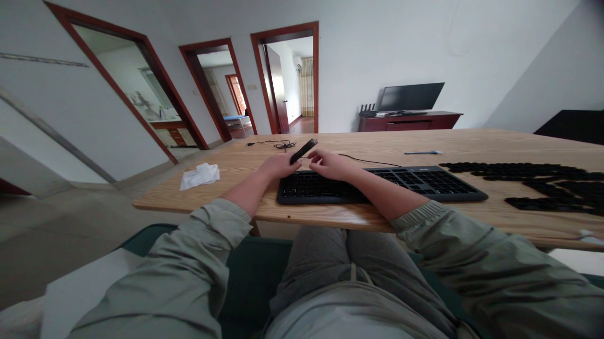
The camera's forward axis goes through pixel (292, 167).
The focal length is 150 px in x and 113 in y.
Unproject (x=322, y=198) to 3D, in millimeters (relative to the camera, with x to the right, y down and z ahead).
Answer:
(67, 90, 323)

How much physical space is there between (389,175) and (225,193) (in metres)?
0.398

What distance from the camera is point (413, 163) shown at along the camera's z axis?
0.439m

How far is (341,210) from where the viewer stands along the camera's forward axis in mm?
295

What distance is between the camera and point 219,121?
2837mm

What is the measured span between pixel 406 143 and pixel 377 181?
20.58 inches

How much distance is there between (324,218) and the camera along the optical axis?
0.929ft

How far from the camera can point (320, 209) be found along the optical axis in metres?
0.301

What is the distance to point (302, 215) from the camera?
0.956 ft

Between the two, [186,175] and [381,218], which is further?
[186,175]

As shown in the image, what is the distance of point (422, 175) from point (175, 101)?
3.095 meters

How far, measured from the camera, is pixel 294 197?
32.9 cm

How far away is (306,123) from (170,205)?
5.986 m

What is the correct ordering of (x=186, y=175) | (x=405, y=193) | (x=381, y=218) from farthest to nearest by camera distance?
(x=186, y=175) → (x=381, y=218) → (x=405, y=193)

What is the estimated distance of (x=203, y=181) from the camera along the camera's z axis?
0.440 m

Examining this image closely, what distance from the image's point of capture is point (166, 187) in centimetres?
44.3

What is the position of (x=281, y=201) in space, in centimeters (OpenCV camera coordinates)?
(-2.3, 10.1, 32.3)

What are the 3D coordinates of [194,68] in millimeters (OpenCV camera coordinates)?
(-1498, -1995, 2216)

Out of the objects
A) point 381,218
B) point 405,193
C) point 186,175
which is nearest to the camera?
point 405,193

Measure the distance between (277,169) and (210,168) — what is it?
0.291 meters

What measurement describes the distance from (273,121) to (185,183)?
2638mm

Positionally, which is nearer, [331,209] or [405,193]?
[405,193]
